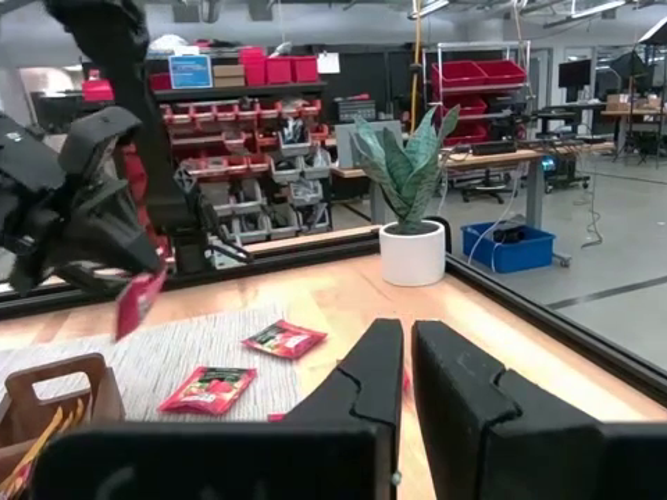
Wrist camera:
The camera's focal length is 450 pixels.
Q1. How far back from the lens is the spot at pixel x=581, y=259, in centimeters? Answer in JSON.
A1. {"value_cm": 291.9}

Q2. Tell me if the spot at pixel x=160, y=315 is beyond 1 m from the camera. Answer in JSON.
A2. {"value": false}

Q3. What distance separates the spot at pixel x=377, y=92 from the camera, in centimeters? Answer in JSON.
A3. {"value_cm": 409.7}

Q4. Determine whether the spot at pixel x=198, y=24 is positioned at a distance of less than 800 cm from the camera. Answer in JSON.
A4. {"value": true}

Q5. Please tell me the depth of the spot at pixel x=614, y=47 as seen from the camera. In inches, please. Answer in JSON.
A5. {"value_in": 186.6}

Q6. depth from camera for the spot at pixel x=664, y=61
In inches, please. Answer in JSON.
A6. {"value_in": 177.5}

